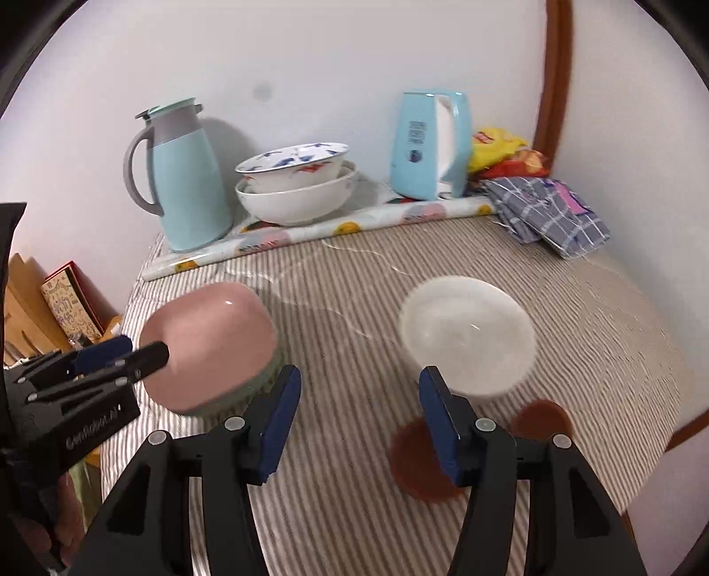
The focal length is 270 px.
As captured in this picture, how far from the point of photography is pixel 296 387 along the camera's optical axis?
0.356 feet

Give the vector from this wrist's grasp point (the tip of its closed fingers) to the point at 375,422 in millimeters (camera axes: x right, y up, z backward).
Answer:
(12, -67, -91)

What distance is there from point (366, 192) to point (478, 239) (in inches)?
9.06

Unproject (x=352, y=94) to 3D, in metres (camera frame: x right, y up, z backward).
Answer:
(-0.015, 0.386, -0.399)

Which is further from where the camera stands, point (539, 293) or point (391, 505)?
point (539, 293)

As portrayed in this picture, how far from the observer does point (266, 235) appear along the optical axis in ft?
1.187

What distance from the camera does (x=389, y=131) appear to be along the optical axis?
0.474m

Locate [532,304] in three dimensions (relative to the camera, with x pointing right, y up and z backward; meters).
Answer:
(0.227, -0.003, -0.307)

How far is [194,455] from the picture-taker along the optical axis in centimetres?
6.3

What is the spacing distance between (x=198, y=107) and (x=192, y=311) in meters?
0.323

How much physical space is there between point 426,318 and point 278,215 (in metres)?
0.246

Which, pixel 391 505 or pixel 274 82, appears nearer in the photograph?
pixel 391 505

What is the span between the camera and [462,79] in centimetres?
41.3

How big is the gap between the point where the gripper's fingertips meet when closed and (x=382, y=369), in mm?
130

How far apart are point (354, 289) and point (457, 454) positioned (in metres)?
0.266

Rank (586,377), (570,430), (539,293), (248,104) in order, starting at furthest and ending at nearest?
(248,104)
(539,293)
(586,377)
(570,430)

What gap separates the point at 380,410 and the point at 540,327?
22.1cm

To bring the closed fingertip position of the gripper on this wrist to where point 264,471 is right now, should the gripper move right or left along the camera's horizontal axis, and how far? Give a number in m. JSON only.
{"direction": "left", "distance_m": 0.029}

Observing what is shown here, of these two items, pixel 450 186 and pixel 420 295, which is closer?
pixel 420 295

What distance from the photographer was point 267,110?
0.377m

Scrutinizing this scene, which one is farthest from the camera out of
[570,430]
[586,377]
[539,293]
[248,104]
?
[248,104]

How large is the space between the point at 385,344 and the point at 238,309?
0.541 ft

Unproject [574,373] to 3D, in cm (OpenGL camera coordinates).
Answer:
(24.7, -8.2, -23.4)

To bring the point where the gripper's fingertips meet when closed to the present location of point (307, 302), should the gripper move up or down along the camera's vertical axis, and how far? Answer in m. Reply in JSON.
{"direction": "up", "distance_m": 0.036}

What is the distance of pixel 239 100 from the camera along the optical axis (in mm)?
343

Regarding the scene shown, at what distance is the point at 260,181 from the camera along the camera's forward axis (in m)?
0.333

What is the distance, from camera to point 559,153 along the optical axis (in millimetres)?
531
